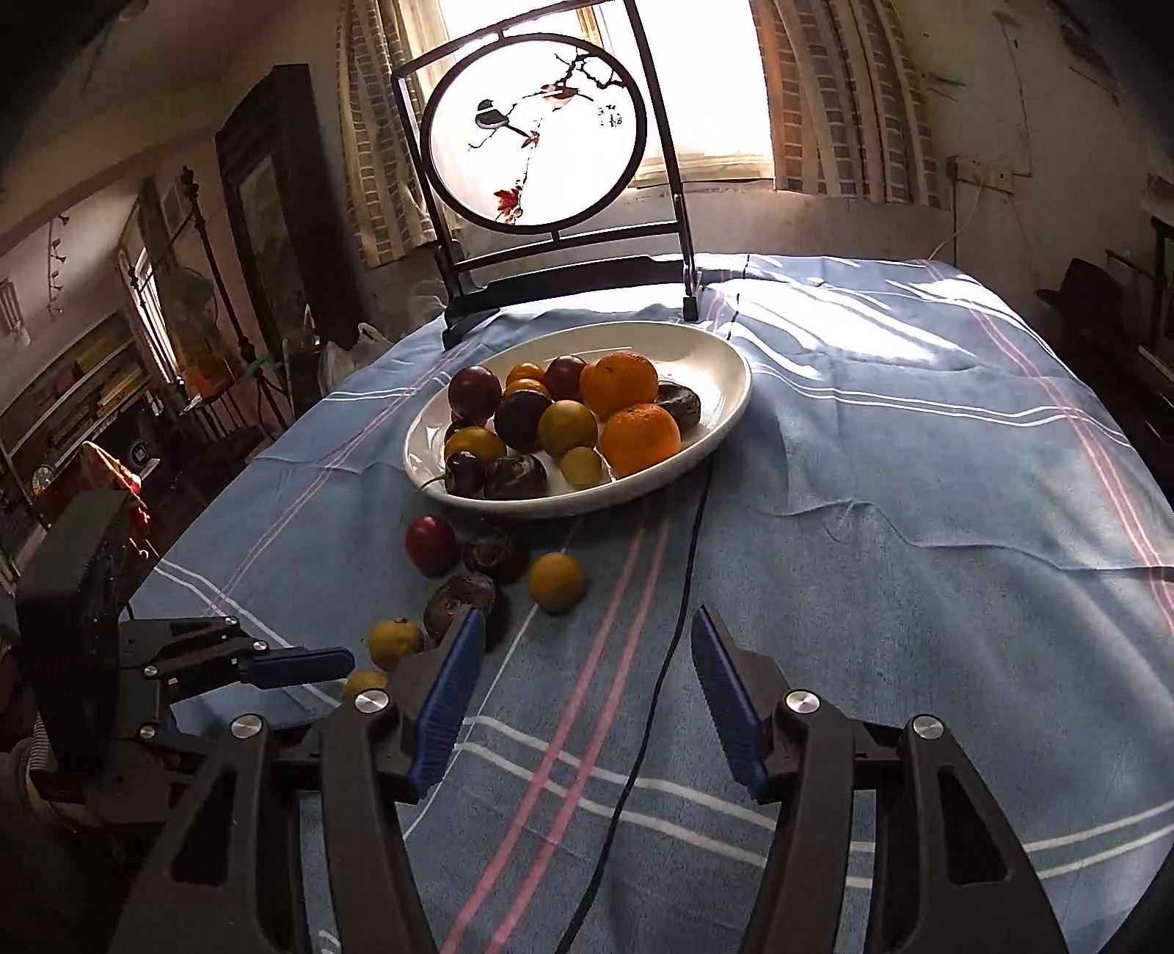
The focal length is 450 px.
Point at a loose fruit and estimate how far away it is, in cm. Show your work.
Pixel: (556, 582)
Endpoints: (537, 559), (575, 604)
Apparent size = √((575 - 537)² + (604 - 559)²) = 59 px
True size ≈ 2.8 cm
Depth = focal length · true size / apparent size = 450 · 2.8 / 59 = 21.4 cm
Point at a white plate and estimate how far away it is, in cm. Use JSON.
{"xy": [727, 419], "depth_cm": 24.1}
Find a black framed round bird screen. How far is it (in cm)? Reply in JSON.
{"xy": [536, 140], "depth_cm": 44.1}
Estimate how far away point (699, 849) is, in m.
0.103
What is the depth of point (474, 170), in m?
0.474
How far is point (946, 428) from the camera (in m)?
0.244
